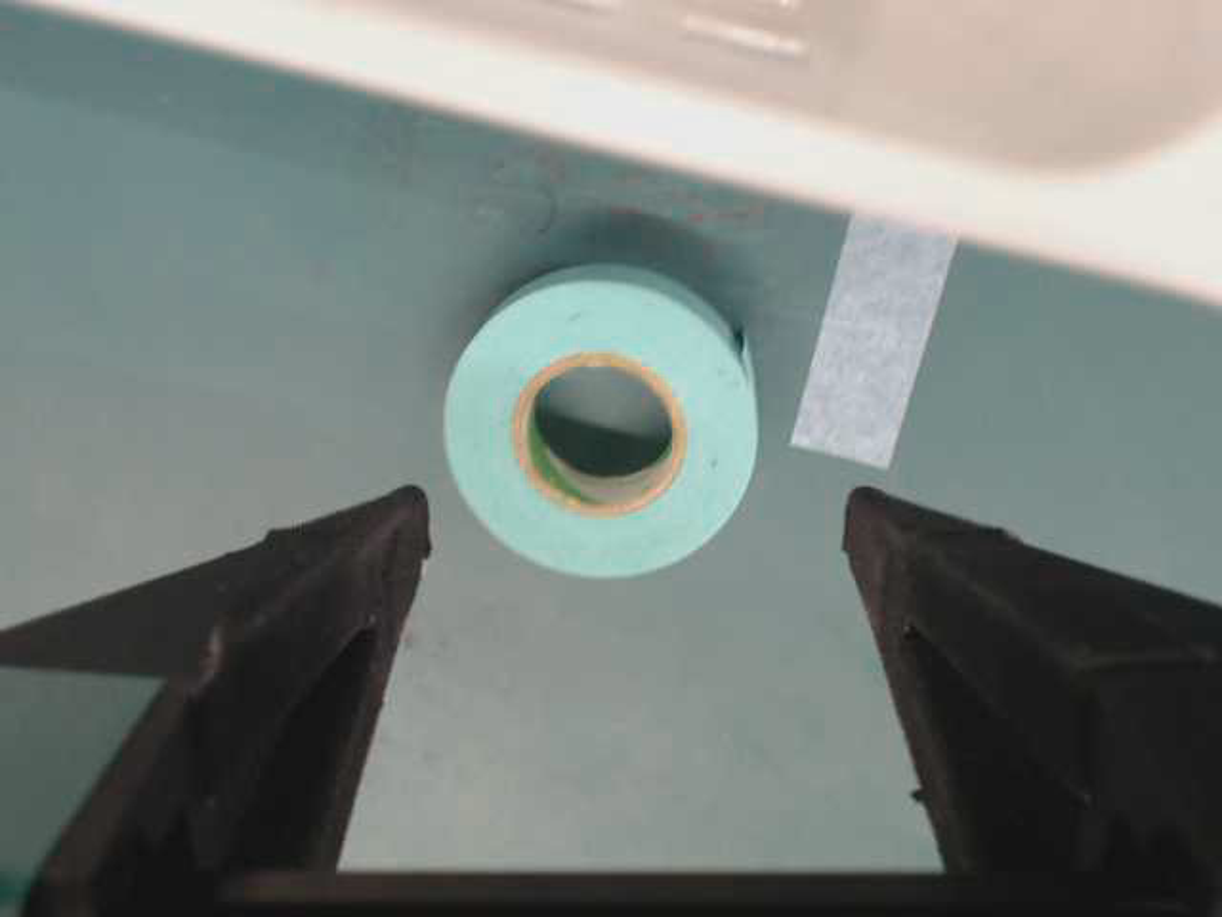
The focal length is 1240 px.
Prompt: how wide the tape at <600, 316> is?
Response: Around 52 millimetres.

Prompt: i need the depth for the tape at <600, 316>
Response: Around 199 millimetres.

